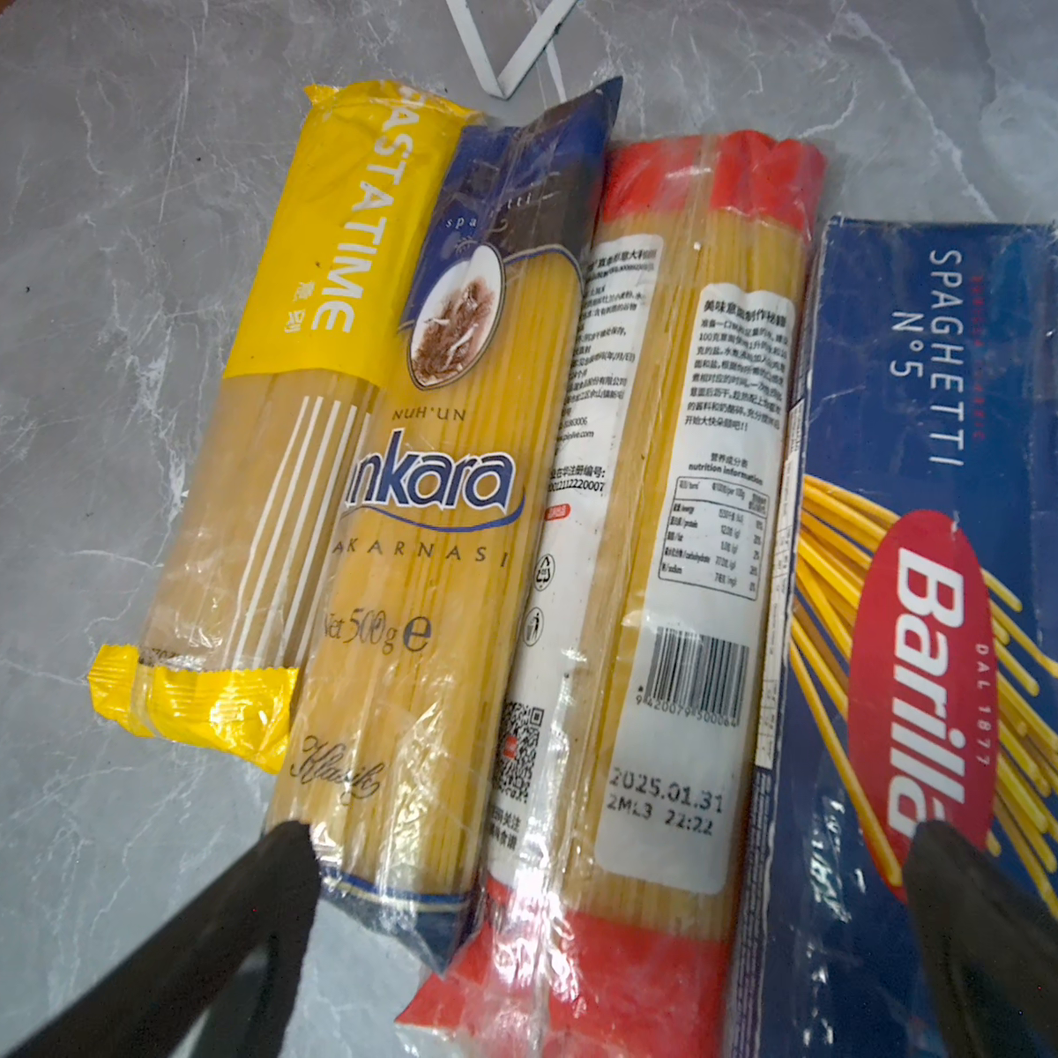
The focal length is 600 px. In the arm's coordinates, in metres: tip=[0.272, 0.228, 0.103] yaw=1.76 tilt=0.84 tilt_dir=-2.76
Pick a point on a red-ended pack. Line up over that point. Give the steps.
Red-ended pack: at (589, 967)
Going straight down, the gripper lands at: (663, 810)
Error right in the picture ≈ -0.019 m
Error up in the picture ≈ -0.033 m
Picture right, in the arm's axes = (cos(yaw), sin(yaw)) = (cos(1.76), sin(1.76)) = (-0.188, 0.982)
Picture up, in the arm's axes = (-sin(yaw), cos(yaw)) = (-0.982, -0.188)
Move = error right × picture right + error up × picture up = -0.019 × (-0.188, 0.982) + (-0.033) × (-0.982, -0.188) = (0.036, -0.012) m
New position = tip + move = (0.272, 0.228) + (0.036, -0.012) = (0.308, 0.216) m
Length of the move = √(0.036² + (-0.012)²) = 0.038 m
Lined up to begin with (within 0.02 m)? 0.038 ≥ 0.02, so no
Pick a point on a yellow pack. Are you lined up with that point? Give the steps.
Yellow pack: at (207, 677)
Going straight down, the gripper lands at: (663, 810)
Error right in the picture ≈ -0.138 m
Error up in the picture ≈ 0.033 m
Picture right, in the arm's axes = (cos(yaw), sin(yaw)) = (cos(1.76), sin(1.76)) = (-0.188, 0.982)
Picture up, in the arm's axes = (-sin(yaw), cos(yaw)) = (-0.982, -0.188)
Move = error right × picture right + error up × picture up = -0.138 × (-0.188, 0.982) + 0.033 × (-0.982, -0.188) = (-0.006, -0.142) m
New position = tip + move = (0.272, 0.228) + (-0.006, -0.142) = (0.266, 0.086) m
Length of the move = √((-0.006)² + (-0.142)²) = 0.142 m
Lined up (within 0.02 m)? 0.142 ≥ 0.02, so no
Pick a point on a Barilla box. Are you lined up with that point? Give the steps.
Barilla box: at (918, 718)
Going straight down, the gripper lands at: (663, 810)
Error right in the picture ≈ 0.061 m
Error up in the picture ≈ 0.019 m
Picture right, in the arm's axes = (cos(yaw), sin(yaw)) = (cos(1.76), sin(1.76)) = (-0.188, 0.982)
Picture up, in the arm's axes = (-sin(yaw), cos(yaw)) = (-0.982, -0.188)
Move = error right × picture right + error up × picture up = 0.061 × (-0.188, 0.982) + 0.019 × (-0.982, -0.188) = (-0.030, 0.056) m
New position = tip + move = (0.272, 0.228) + (-0.030, 0.056) = (0.242, 0.284) m
Length of the move = √((-0.030)² + 0.056²) = 0.064 m
Lined up (within 0.02 m)? 0.064 ≥ 0.02, so no
